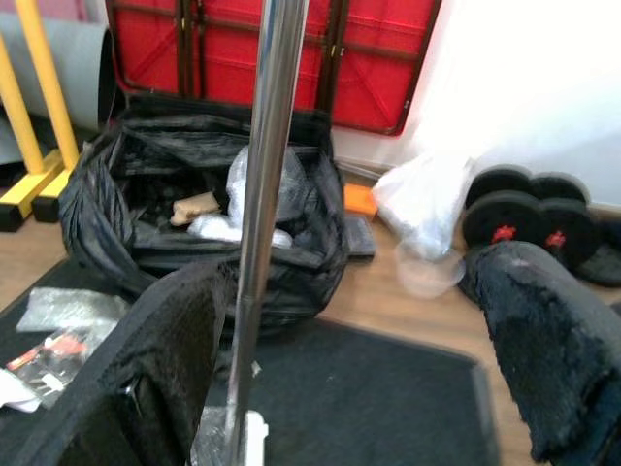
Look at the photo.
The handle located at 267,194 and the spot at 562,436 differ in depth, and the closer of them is the spot at 562,436.
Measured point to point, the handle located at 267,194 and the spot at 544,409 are 119 millimeters apart.
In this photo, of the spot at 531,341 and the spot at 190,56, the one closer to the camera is the spot at 531,341.
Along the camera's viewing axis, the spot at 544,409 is 73 millimeters out.
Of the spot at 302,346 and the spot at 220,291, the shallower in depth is the spot at 220,291.
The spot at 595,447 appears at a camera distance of 64 millimeters.
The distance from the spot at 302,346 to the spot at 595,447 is 710 millimeters.
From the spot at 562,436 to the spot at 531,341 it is 16 millimeters.
